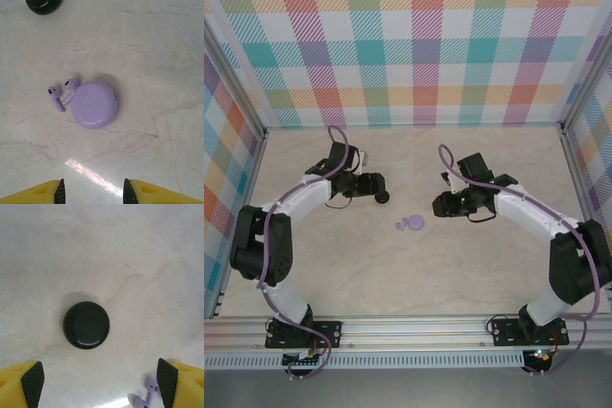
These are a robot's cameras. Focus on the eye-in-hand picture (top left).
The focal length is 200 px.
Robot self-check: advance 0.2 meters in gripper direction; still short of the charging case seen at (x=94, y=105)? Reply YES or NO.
NO
